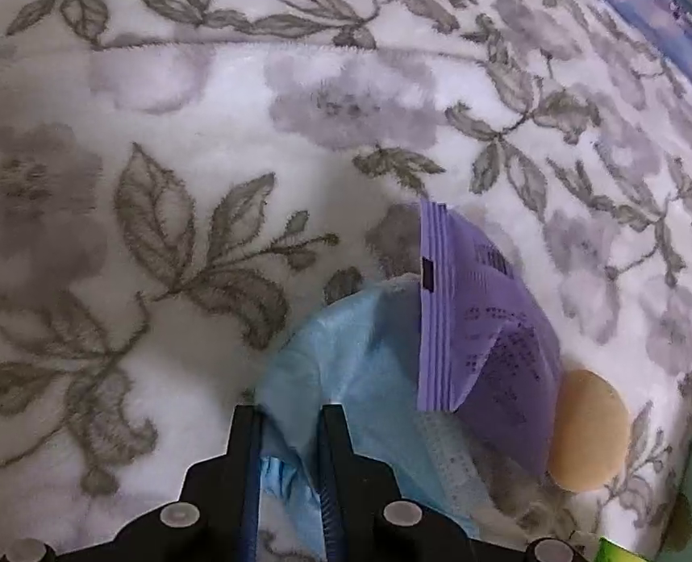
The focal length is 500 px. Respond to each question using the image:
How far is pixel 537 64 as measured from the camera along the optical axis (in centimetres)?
24.9

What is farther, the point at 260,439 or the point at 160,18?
the point at 160,18

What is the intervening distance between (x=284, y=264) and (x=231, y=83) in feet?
0.232

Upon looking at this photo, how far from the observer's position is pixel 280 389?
11.9 centimetres

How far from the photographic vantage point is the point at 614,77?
28.1cm

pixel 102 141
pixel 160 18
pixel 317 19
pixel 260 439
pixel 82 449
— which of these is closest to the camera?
pixel 260 439

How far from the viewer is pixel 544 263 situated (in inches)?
8.24

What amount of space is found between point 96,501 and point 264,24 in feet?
0.644

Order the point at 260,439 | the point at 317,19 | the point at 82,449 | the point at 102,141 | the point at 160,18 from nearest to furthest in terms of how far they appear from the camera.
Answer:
the point at 260,439 → the point at 82,449 → the point at 102,141 → the point at 160,18 → the point at 317,19

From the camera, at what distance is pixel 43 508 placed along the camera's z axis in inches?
4.73

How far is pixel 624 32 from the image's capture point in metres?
0.310

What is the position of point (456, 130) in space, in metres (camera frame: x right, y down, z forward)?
(0.051, -0.067, 0.211)

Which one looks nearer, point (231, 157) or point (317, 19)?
point (231, 157)

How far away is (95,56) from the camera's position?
0.485 feet

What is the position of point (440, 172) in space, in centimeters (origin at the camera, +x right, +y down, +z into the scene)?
(4.0, -4.5, 20.2)

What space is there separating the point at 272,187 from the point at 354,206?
0.103 feet

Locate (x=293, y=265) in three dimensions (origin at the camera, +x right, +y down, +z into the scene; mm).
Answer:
(-18, -5, 169)

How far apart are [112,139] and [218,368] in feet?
0.292

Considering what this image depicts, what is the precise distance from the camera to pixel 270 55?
17.2 centimetres

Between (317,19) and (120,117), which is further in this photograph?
(317,19)

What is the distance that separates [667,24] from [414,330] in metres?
0.379

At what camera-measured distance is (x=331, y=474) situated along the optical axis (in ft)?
0.304

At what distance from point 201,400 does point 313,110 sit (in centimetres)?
11.6
